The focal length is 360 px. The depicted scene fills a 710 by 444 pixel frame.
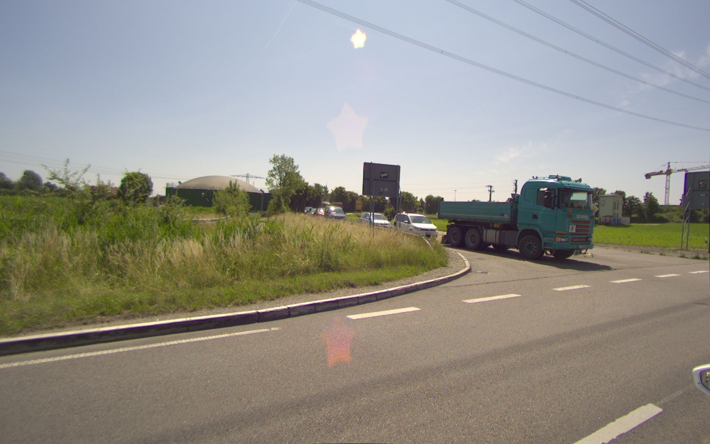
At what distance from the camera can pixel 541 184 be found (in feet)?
50.3

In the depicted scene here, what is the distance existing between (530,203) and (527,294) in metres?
8.90

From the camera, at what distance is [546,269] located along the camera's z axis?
1214 cm

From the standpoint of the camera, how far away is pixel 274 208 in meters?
52.4

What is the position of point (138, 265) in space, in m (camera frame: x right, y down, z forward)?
(-4.52, 0.80, 7.51)

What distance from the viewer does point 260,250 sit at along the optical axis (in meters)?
9.47

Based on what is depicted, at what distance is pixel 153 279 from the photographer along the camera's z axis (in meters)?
6.99

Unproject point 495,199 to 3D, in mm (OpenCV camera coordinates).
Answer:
(6546, -1140, 17314)

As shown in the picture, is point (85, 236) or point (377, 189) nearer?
point (85, 236)

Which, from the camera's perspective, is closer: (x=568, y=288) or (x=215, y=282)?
(x=215, y=282)

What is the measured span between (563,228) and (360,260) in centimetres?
929

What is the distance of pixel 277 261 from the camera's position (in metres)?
8.93

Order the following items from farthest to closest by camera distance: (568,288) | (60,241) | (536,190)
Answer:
1. (536,190)
2. (568,288)
3. (60,241)

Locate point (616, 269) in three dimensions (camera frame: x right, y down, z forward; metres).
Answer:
(9.12, 1.51, 12.83)

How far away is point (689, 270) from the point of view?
13.1 meters

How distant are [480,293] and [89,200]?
14.6m

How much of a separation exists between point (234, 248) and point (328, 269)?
239 cm

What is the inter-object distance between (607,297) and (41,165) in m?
19.0

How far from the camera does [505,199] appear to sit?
16.7 meters

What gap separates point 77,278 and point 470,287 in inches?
318

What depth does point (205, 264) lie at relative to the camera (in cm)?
742

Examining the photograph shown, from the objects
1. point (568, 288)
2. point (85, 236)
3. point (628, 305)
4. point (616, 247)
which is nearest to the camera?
point (628, 305)

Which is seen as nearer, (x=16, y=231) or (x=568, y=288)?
(x=16, y=231)
